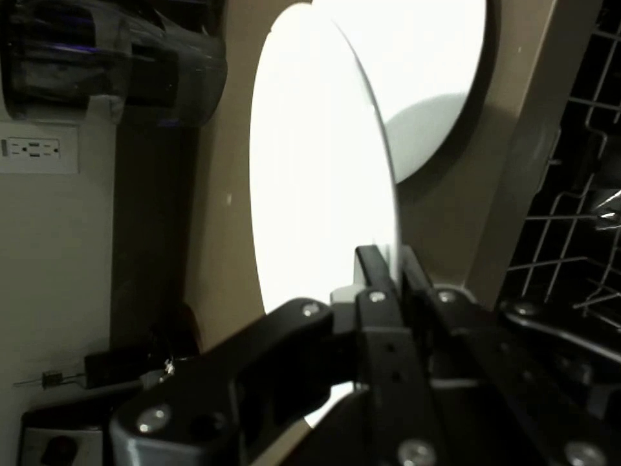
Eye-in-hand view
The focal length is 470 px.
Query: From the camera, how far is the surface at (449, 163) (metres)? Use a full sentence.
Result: Seen from the camera, the surface at (449, 163) lies at a depth of 0.308 m.
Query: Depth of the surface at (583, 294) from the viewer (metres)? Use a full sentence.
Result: From the lens, the surface at (583, 294) is about 0.542 m away.
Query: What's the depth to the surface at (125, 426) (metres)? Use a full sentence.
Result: Relative to the camera, the surface at (125, 426) sits at a depth of 0.082 m.
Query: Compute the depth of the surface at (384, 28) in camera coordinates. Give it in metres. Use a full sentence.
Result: The surface at (384, 28) appears at a camera distance of 0.337 m.
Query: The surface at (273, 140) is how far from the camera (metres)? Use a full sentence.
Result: The image puts the surface at (273, 140) at a depth of 0.266 m.
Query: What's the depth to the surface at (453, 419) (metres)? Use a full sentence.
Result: The distance between the lens and the surface at (453, 419) is 0.087 m.
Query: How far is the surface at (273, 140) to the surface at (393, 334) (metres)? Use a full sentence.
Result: The surface at (273, 140) and the surface at (393, 334) are 0.182 m apart.
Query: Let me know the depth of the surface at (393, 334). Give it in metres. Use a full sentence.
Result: The surface at (393, 334) appears at a camera distance of 0.105 m.
